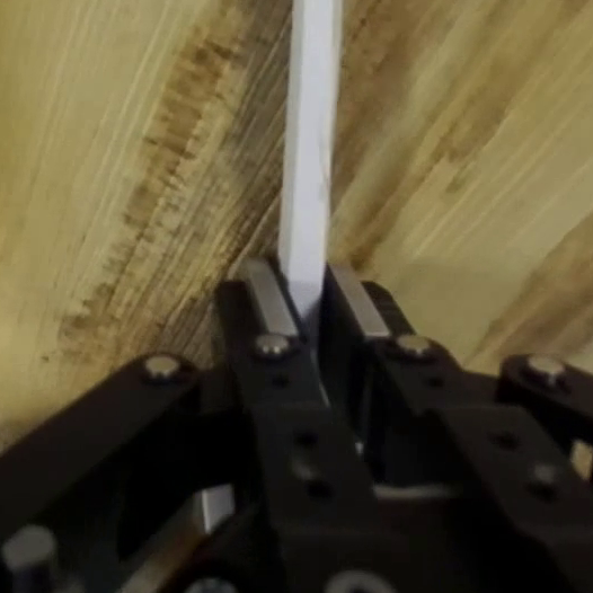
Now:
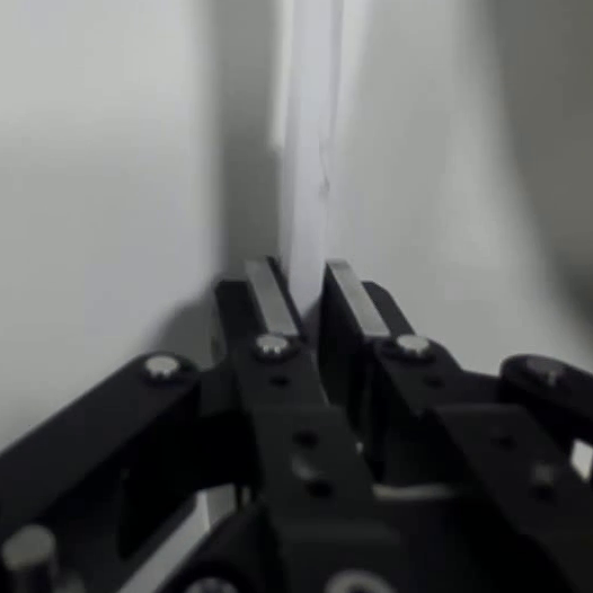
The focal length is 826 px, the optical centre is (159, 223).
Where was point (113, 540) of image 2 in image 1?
on the gripper
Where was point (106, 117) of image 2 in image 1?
out of view
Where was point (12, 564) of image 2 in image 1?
on the gripper
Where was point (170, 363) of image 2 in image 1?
on the gripper
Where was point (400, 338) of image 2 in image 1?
on the gripper
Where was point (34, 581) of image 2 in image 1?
on the gripper
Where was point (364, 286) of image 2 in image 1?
on the gripper
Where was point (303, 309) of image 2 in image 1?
on the gripper
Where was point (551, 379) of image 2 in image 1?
on the gripper
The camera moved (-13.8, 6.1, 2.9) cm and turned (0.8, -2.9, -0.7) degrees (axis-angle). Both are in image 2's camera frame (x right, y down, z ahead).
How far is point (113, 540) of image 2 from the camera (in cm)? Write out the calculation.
In image 1: it moves with the camera, so can't triangulate
Depth: about 10.9 cm
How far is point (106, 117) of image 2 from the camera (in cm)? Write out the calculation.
In image 1: out of view, so can't triangulate
Depth: about 18.6 cm
